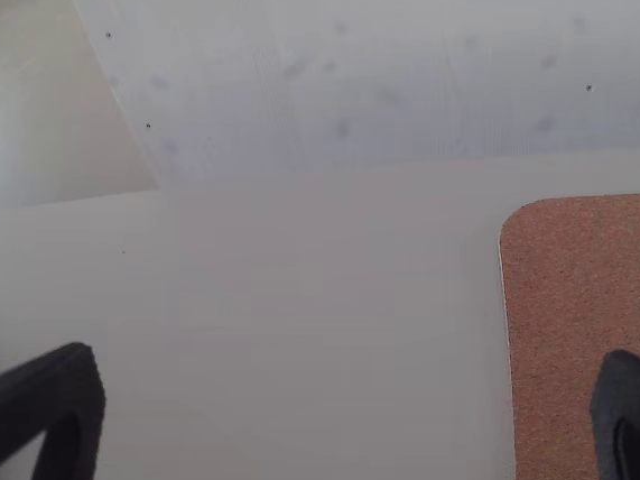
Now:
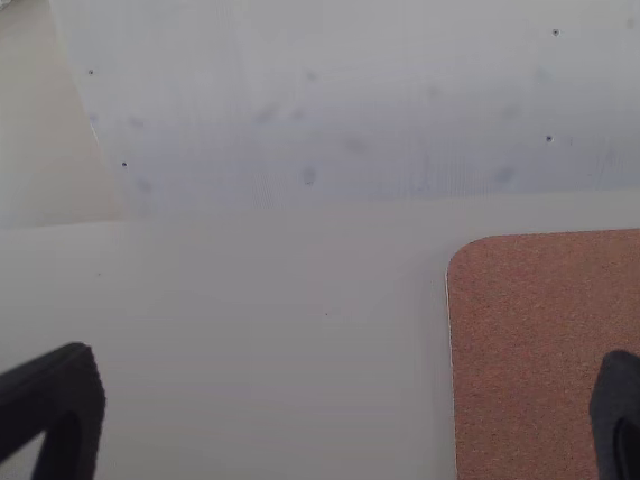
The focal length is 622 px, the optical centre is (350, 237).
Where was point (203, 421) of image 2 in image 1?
[242, 412]
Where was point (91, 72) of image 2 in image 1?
[108, 35]
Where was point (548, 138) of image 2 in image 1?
[588, 88]
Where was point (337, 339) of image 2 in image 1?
[385, 316]
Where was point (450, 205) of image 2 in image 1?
[498, 165]
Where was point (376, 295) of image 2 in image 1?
[424, 266]
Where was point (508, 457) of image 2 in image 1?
[569, 444]
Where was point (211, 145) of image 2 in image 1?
[238, 102]
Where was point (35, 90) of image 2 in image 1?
[55, 52]
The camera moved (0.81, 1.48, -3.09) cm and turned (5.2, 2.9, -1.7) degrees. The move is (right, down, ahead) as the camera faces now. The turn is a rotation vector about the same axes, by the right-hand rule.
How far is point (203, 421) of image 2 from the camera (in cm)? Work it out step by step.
In image 1: (242, 412)
Lens distortion: too large to triangulate
Depth by eye ~ 34.4 cm
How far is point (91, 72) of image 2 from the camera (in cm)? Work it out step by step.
In image 1: (108, 35)
Lens distortion: too large to triangulate
Depth by eye ~ 69.8 cm
